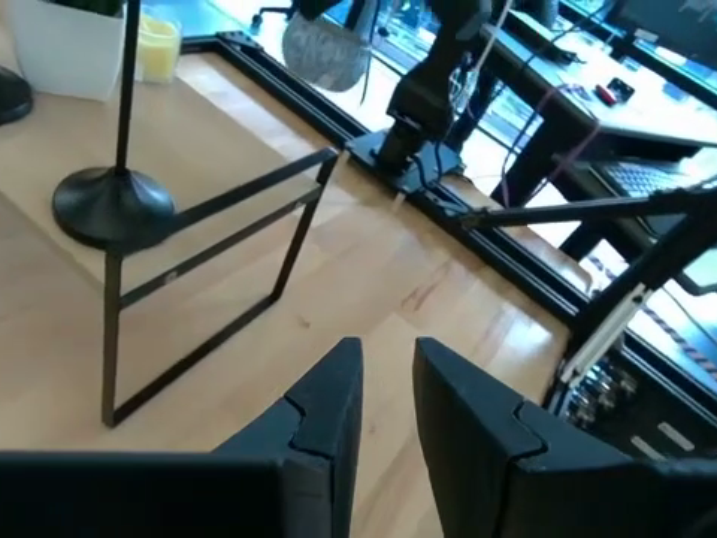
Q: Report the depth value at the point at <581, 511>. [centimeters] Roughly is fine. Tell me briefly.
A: The depth of the point at <581, 511> is 4 cm.
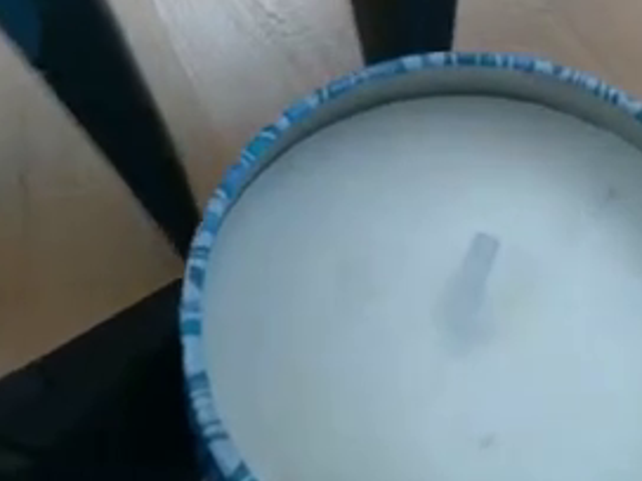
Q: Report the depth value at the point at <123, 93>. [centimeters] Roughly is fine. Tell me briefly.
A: The depth of the point at <123, 93> is 11 cm.
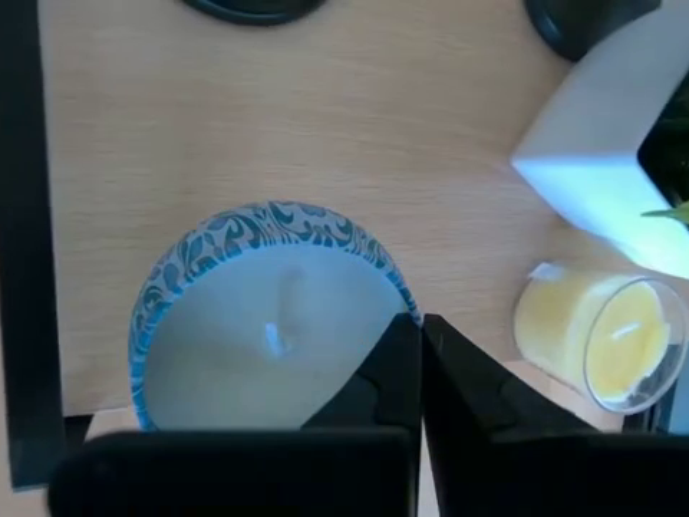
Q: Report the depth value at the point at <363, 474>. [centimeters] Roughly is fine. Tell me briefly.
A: The depth of the point at <363, 474> is 3 cm.
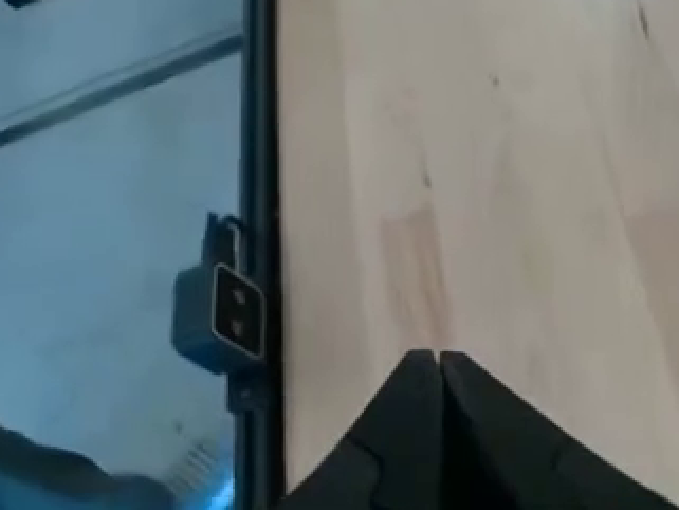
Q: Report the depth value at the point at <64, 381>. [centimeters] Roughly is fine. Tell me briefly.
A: The depth of the point at <64, 381> is 156 cm.
